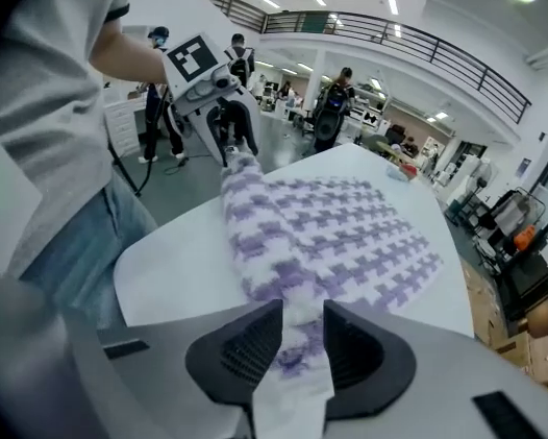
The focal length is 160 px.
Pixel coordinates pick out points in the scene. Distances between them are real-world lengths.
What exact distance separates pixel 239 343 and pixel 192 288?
14.0 cm

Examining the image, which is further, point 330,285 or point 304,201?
point 304,201

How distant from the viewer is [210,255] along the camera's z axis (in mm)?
209

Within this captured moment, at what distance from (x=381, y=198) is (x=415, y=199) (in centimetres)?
23.5

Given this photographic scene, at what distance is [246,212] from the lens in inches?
7.75

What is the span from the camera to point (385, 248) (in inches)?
9.88

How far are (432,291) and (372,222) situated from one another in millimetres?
191

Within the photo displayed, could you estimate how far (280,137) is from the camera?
135.33 inches

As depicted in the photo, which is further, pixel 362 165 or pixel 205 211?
pixel 362 165

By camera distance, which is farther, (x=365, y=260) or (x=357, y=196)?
(x=357, y=196)

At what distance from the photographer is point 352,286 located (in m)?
0.191

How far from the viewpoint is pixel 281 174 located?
391mm

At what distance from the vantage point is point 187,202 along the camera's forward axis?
1521 millimetres

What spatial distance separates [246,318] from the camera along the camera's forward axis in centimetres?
7.7

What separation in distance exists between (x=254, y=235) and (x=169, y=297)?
12.6cm

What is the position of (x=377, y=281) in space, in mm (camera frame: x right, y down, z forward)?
(157, 95, 199)

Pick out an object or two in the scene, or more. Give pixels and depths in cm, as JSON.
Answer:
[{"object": "towel", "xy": [313, 230], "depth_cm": 25.8}]

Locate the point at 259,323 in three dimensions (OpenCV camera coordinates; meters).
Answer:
(-0.010, 0.059, 0.080)
